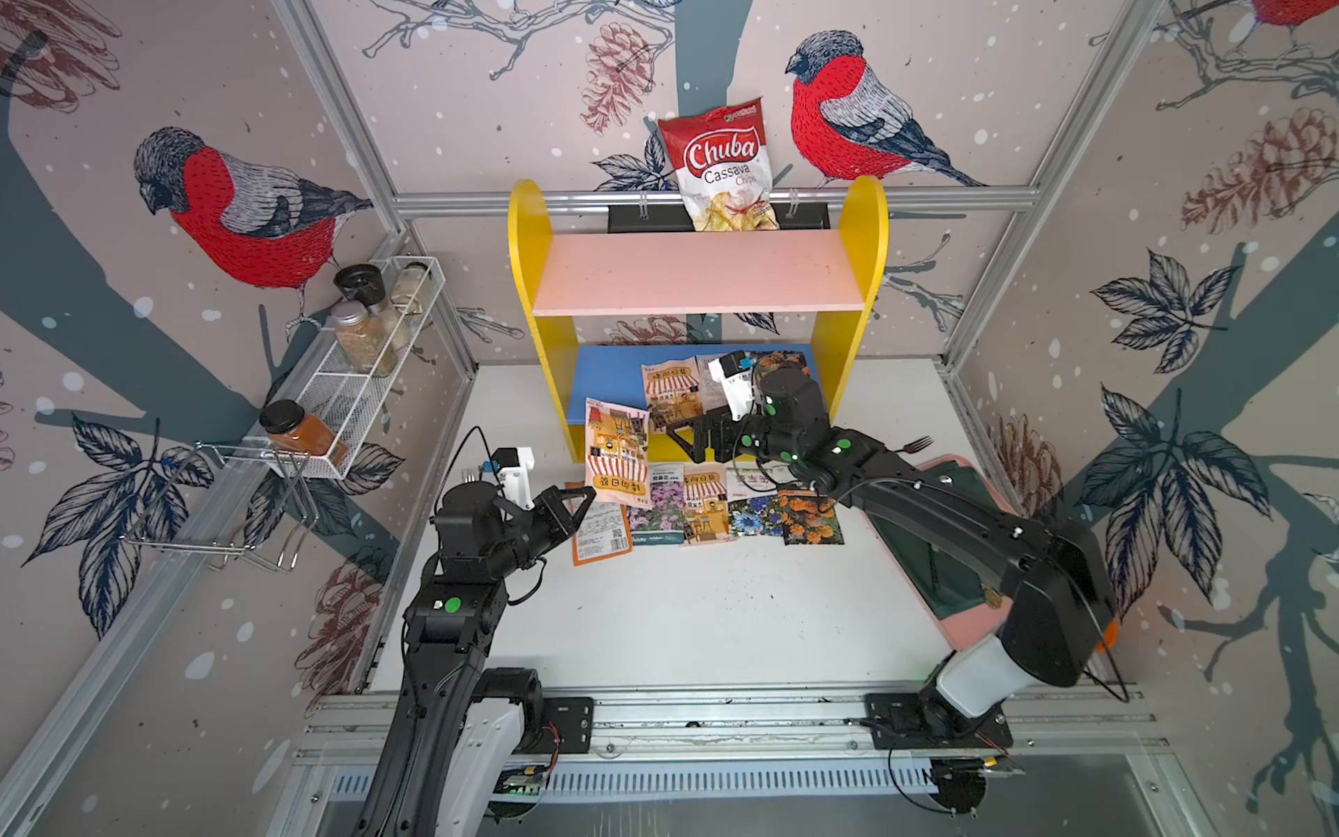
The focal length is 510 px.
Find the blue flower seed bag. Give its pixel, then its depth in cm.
(742, 522), 95.5 cm
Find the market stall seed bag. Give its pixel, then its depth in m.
(706, 503), 0.986 m
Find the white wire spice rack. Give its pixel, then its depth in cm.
(319, 429), 65.3 cm
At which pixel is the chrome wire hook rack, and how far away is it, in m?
(260, 507), 0.693 m
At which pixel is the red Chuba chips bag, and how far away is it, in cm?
(725, 177), 84.5 cm
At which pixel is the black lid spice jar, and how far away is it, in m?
(365, 283), 0.742 m
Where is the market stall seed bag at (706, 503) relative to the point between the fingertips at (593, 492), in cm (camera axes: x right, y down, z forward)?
17.3, 6.6, 25.4
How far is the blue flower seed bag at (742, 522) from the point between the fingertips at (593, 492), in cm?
34.2
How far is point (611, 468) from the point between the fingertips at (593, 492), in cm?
4.9
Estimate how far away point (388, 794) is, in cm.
41.8
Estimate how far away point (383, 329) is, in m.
0.783
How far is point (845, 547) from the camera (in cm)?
92.6
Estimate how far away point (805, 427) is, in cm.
60.1
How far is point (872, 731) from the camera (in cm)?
73.3
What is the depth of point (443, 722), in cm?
45.4
